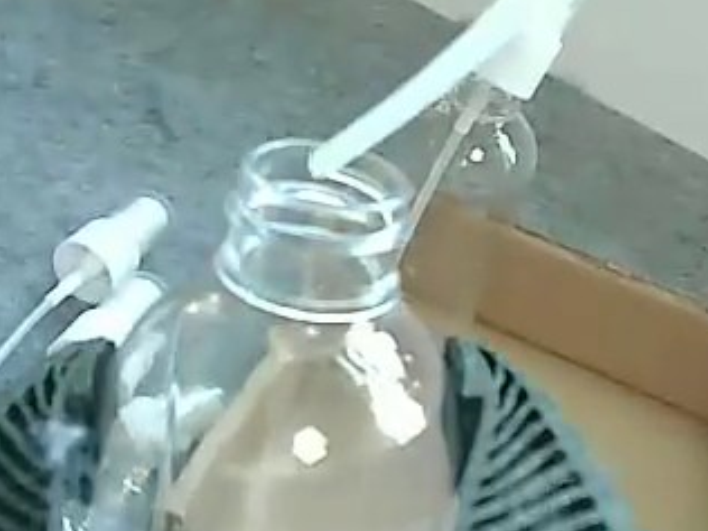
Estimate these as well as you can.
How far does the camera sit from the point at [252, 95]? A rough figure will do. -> roughly 428 mm
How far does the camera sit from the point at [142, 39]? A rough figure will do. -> roughly 439 mm
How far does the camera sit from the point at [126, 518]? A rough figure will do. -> roughly 115 mm
